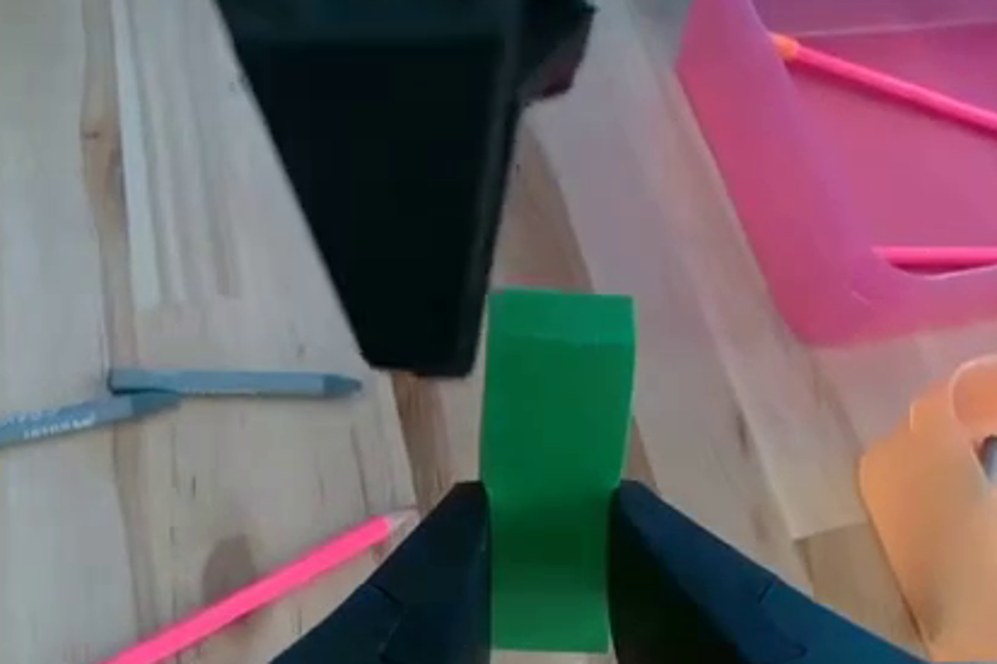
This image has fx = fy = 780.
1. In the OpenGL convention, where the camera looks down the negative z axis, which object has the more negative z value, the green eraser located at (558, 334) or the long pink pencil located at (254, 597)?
the long pink pencil
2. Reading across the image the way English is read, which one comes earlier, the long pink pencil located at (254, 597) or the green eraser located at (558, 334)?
the long pink pencil
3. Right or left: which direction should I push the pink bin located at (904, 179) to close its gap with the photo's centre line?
left
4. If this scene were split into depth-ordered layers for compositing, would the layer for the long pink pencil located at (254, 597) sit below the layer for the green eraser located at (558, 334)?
yes
